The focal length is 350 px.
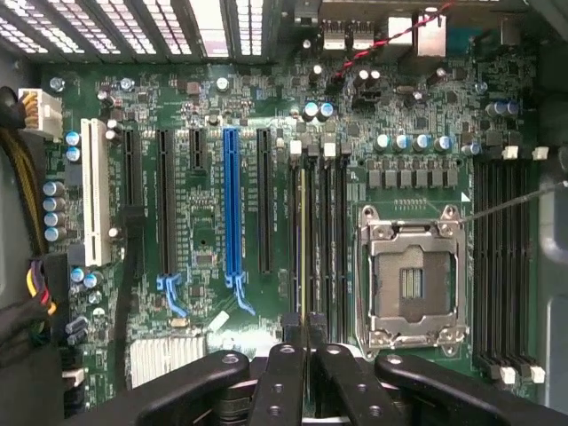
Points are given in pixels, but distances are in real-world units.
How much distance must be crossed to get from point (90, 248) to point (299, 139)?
14.2cm

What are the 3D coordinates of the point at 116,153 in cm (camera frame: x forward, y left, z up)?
(21.7, 10.4, 4.0)

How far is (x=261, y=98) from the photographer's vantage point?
0.223 metres

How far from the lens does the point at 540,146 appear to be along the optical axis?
0.236m

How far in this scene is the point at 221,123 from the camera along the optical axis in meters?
0.221

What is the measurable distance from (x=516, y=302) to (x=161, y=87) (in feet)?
0.900

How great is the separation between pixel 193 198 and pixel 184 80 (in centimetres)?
7.4

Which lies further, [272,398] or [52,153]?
[52,153]

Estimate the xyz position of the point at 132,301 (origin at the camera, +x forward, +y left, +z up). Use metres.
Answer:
(0.220, 0.095, -0.053)

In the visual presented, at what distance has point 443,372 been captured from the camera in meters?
0.094

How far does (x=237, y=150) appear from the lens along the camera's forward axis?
8.40 inches

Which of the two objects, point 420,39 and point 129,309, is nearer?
point 420,39

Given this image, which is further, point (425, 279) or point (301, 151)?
point (425, 279)

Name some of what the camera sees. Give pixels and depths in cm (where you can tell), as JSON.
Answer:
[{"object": "ram", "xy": [303, 239]}, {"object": "green motherboard", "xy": [205, 239], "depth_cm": 22.3}, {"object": "empty processor socket", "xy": [414, 279], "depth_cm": 23.1}]

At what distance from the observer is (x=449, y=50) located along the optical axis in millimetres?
227

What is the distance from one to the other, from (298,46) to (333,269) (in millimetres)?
144

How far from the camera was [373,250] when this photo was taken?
22.4 centimetres

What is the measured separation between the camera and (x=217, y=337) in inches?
8.85
